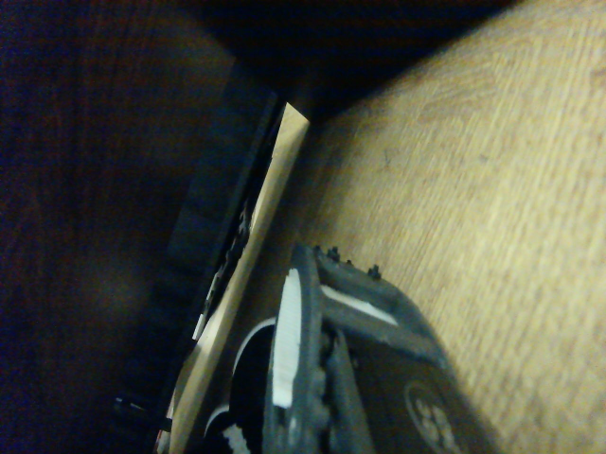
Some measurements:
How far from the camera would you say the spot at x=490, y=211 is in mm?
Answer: 69 mm
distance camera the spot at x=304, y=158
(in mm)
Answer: 261 mm
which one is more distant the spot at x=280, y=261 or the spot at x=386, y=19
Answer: the spot at x=280, y=261
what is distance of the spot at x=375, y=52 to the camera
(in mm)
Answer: 150 mm
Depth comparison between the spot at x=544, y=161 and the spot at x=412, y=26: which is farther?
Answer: the spot at x=412, y=26
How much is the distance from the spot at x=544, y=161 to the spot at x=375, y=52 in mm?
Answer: 113 mm
